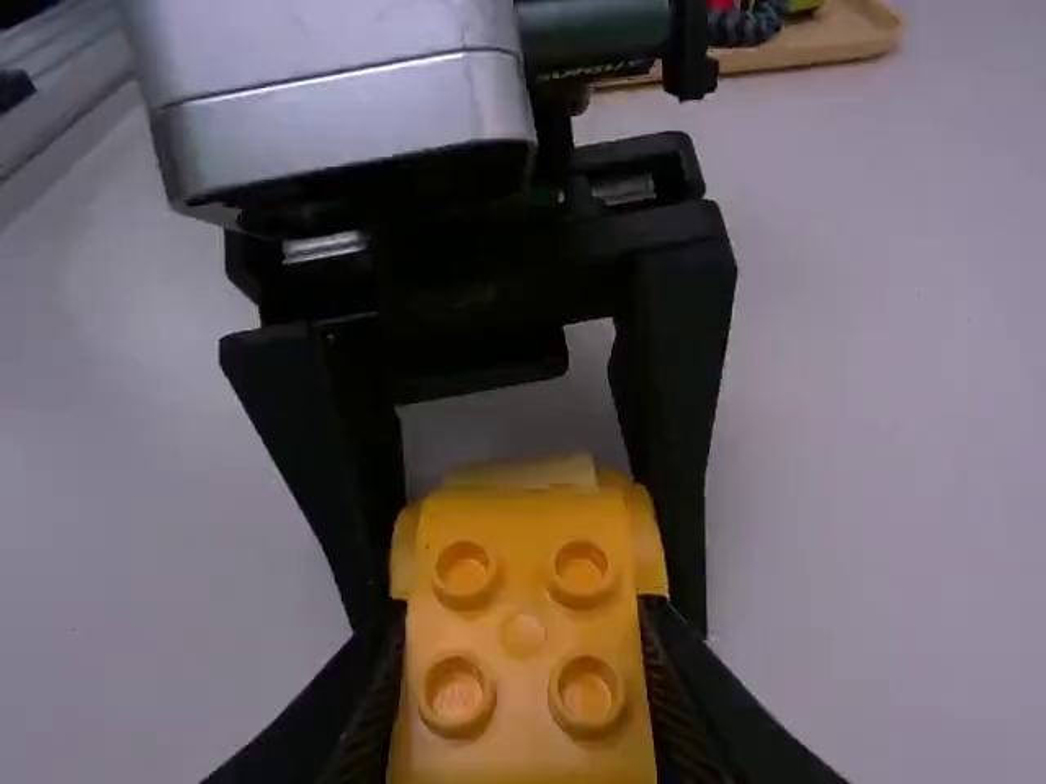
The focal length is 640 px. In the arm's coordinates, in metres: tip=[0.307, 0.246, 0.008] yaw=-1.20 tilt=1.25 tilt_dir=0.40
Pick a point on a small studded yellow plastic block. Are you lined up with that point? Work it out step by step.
Small studded yellow plastic block: pixel (520, 575)
Where the gripper would land if lowered vertically: (529, 634)
Error right in the image ≈ 0.000 m
Error up in the image ≈ 0.003 m
Image right, in the arm's axes = (cos(yaw), sin(yaw)) = (cos(-1.20), sin(-1.20)) = (0.362, -0.932)
Image up, in the arm's axes = (-sin(yaw), cos(yaw)) = (0.932, 0.362)
Move = error right × image right + error up × image up = 0.000 × (0.362, -0.932) + 0.003 × (0.932, 0.362) = (0.003, 0.001) m
Goal = tip + move = (0.307, 0.246) + (0.003, 0.001) = (0.310, 0.247) m
Distance to move = √(0.003² + 0.001²) = 0.003 m
Lined up (within 0.02 m)? 0.003 < 0.02, so yes
